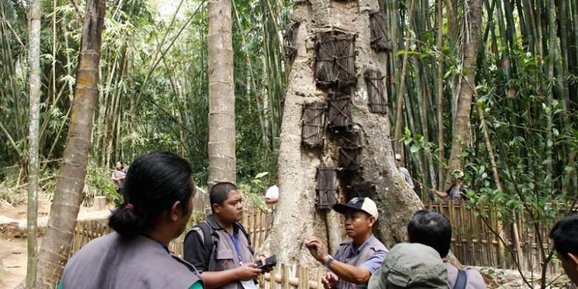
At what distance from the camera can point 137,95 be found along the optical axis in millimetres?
12172

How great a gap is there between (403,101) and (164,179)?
6248 millimetres

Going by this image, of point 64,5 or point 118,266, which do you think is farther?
point 64,5

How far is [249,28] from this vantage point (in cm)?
1217

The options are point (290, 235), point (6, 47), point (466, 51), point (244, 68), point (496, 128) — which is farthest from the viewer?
point (244, 68)

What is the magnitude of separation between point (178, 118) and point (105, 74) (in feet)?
10.5

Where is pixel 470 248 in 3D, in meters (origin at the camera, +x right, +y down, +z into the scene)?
(1.87, 1.07, 5.56)

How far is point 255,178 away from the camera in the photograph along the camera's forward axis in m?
10.8

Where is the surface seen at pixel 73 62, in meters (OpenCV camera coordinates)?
(-4.28, -1.63, 10.72)

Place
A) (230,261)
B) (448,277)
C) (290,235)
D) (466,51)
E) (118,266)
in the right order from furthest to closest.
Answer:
(466,51), (290,235), (230,261), (448,277), (118,266)

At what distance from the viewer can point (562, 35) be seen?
585 centimetres

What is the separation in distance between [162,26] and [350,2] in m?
9.13

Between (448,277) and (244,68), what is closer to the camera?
(448,277)

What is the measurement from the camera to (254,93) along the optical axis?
484 inches

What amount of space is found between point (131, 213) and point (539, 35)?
5615 mm

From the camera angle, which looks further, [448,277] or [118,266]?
[448,277]

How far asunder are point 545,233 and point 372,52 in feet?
7.30

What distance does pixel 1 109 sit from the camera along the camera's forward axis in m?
10.5

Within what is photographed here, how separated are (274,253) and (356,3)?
242cm

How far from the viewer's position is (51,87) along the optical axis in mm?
11070

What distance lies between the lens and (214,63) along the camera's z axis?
13.2ft

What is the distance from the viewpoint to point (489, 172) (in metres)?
5.08

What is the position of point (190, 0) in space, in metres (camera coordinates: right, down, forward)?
(-2.88, -4.20, 15.69)
